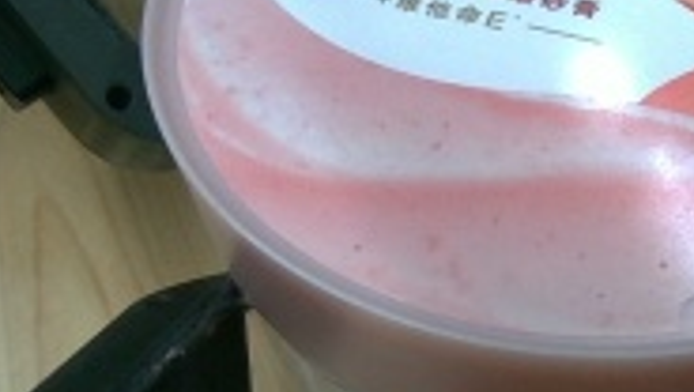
Estimate the real-world distance between the surface at x=601, y=114 and the surface at x=386, y=197. Give it in centimeters. No need to be exact. Answer: 2 centimeters
From the camera's point of view, is the surface at x=137, y=228 or the surface at x=386, y=197 farther away? Answer: The surface at x=137, y=228
What depth would a depth sensor at the camera report for the surface at x=488, y=224 in centimeters? No need to be exact. Answer: 6 centimeters
What's the depth of the surface at x=428, y=167 in this frame in centimeters? No need to be exact. Answer: 7 centimeters
Say how far the surface at x=435, y=92 is from the surface at x=337, y=58. Give it in centimeters. No need to be exact. Answer: 1 centimeter
Say the depth of the surface at x=337, y=58. Give it in centimeters. No need to be exact. Answer: 8 centimeters
In three-dimensional space, how far apart are the surface at x=137, y=228 and the surface at x=428, y=167 in centimeters? No need to be exact. Answer: 14 centimeters
Camera-to-surface at x=435, y=92 range in centimeters? No need to be exact. Answer: 7 centimeters
